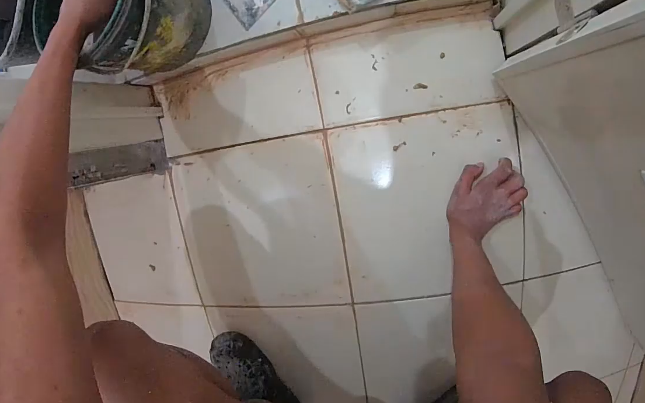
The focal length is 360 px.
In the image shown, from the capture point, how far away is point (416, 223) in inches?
22.04

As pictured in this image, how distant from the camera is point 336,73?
0.518 metres

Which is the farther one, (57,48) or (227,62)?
(227,62)

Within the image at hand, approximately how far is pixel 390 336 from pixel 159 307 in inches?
18.70

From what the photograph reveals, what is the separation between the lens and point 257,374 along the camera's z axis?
0.641 m

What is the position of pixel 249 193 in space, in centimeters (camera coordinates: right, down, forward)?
(-12.4, -1.3, 60.1)

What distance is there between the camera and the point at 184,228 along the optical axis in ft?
2.117

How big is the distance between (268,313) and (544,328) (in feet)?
1.683

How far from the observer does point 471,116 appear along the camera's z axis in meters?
0.500

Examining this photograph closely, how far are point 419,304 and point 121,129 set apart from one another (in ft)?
1.981

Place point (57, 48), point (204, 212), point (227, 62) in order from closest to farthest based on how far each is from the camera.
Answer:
point (57, 48)
point (227, 62)
point (204, 212)

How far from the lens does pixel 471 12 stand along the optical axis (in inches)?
17.66

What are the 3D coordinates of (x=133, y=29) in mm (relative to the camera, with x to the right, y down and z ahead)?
(-206, -185, 320)

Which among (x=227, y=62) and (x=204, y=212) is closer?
(x=227, y=62)

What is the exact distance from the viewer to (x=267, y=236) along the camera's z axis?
0.613 m

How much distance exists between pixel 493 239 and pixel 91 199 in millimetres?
796

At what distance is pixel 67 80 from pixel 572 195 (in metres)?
0.694

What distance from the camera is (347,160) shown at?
0.557 metres

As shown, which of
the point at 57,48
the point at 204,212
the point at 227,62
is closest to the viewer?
the point at 57,48

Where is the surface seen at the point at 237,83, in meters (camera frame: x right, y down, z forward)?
(-0.137, -0.190, 0.551)

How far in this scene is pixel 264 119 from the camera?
1.841 ft

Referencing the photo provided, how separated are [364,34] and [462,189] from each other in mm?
272
